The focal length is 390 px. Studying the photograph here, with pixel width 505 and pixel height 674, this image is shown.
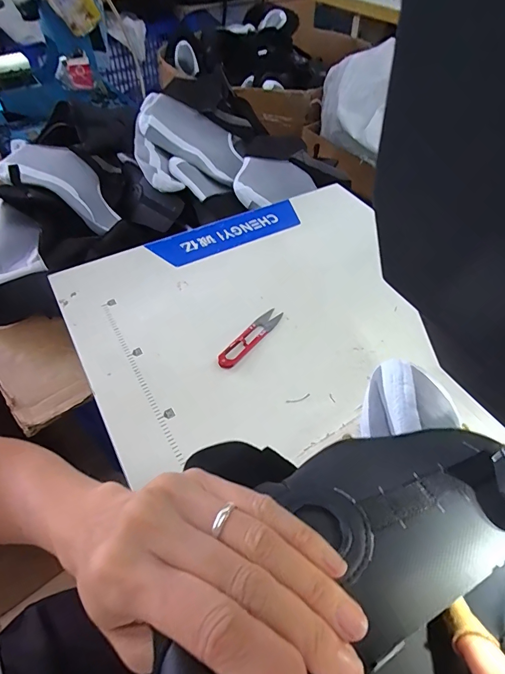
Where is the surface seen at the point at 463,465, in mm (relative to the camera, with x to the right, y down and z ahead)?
(114, 69, 211)

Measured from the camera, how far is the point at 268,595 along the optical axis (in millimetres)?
147

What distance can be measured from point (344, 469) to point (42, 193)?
64.2 cm

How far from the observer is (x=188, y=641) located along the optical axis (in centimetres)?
13.1

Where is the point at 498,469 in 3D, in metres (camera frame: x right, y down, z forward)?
(0.117, 0.063, 0.186)

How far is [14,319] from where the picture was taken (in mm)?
686

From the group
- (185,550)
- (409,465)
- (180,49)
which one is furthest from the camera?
(180,49)

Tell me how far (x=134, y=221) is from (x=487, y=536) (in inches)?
27.44

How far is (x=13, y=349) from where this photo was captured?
2.206 ft

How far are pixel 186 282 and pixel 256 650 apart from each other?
497 millimetres

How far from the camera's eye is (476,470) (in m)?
0.21

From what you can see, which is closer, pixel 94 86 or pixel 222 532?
pixel 222 532

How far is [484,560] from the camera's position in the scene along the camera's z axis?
0.596 ft

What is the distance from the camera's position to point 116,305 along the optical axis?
54.4 centimetres

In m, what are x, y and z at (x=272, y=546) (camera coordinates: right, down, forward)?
(0.008, 0.086, 0.161)

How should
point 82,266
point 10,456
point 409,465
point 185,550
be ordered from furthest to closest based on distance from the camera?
point 82,266
point 10,456
point 409,465
point 185,550

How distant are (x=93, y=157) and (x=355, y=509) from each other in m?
0.79

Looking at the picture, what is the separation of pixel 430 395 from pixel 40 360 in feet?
2.02

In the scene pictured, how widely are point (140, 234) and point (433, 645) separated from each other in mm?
670

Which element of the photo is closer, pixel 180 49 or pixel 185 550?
pixel 185 550

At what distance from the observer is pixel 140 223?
71.2 centimetres

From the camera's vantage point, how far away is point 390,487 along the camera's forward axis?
0.680 ft

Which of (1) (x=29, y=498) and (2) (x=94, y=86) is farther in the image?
(2) (x=94, y=86)
